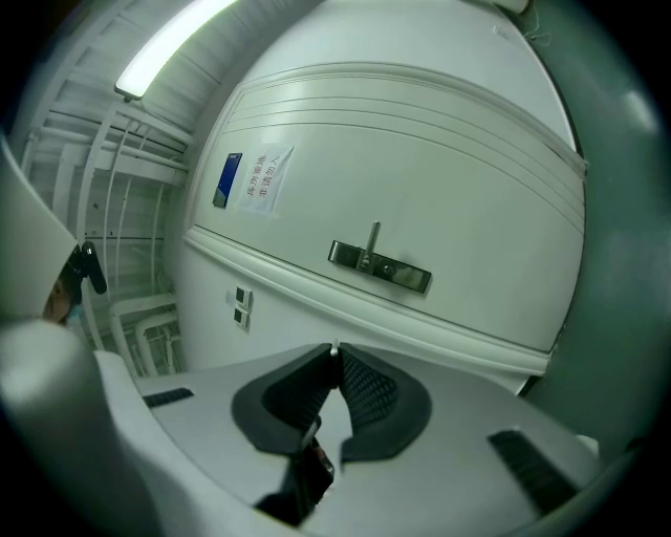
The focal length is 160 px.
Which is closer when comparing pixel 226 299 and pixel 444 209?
pixel 444 209

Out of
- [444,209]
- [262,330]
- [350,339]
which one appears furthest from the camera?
[262,330]

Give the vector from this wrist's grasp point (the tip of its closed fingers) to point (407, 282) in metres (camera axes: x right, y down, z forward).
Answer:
(0.227, -0.003, 0.362)

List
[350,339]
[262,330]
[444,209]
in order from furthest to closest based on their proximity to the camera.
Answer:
1. [262,330]
2. [350,339]
3. [444,209]

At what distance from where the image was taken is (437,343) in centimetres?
43.9

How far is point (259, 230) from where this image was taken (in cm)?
60.1

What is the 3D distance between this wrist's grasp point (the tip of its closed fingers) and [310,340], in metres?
0.537

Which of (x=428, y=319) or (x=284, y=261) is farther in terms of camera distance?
(x=284, y=261)

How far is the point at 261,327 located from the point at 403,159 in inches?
33.80

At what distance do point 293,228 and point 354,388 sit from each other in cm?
55.1

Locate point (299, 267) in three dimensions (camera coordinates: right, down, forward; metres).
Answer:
(-0.136, 0.005, 0.569)

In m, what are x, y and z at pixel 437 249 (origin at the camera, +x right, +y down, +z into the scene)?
(0.314, -0.054, 0.443)

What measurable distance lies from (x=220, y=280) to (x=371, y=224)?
75.1cm

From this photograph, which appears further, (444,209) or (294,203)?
(294,203)

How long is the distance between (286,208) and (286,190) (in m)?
0.071

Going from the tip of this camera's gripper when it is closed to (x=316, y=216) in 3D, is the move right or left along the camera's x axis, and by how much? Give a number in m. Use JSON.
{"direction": "left", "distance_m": 0.064}

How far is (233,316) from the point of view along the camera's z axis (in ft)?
2.263

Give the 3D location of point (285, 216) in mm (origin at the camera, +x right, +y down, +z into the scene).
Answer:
(-191, -188, 565)

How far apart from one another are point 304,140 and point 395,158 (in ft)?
1.176

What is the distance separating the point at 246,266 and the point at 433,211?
28.33 inches

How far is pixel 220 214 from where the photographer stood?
0.659 m

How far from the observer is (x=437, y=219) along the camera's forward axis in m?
0.435

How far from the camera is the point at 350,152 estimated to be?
0.484 meters

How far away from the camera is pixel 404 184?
1.481 ft

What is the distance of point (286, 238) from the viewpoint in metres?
0.571

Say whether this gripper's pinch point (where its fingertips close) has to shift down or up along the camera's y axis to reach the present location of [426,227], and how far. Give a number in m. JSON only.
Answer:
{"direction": "up", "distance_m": 0.176}

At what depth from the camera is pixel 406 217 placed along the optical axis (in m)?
0.460
